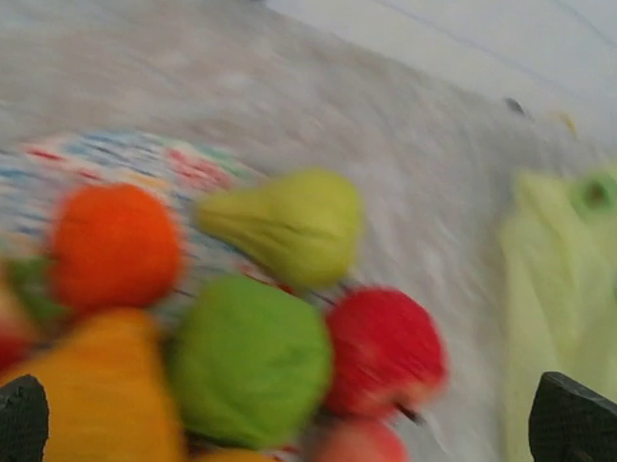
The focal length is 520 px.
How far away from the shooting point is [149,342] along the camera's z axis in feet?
0.639

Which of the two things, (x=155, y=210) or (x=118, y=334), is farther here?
(x=155, y=210)

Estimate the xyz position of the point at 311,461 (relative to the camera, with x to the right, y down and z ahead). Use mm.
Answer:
(1, 110, 246)

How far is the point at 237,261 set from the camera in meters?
0.289

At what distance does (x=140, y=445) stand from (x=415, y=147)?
1.222 ft

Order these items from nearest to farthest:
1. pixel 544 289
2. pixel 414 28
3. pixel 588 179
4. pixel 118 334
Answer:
pixel 118 334, pixel 544 289, pixel 588 179, pixel 414 28

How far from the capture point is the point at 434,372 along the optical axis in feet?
0.795

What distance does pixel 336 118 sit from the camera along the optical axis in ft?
1.406

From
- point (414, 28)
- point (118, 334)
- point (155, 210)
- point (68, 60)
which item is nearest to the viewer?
point (118, 334)

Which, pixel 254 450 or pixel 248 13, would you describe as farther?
pixel 248 13

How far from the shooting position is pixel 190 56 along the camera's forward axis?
0.379 meters

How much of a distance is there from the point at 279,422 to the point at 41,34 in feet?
0.925

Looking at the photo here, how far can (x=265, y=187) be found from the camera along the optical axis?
26.6 cm

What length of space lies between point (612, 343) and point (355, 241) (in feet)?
0.721

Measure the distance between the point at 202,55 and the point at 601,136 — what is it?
24.35 inches

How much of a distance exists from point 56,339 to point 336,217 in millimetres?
136

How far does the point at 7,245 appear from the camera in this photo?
0.743 ft

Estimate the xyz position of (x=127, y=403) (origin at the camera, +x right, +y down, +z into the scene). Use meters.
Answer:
(-0.058, 0.055, 0.161)

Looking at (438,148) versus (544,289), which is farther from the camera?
(438,148)

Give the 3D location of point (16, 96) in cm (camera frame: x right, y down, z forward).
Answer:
(-16.6, -7.7, 28.1)

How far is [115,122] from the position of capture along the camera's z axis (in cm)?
30.7

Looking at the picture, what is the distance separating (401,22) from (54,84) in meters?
0.373

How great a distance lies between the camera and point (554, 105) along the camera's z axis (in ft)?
2.234
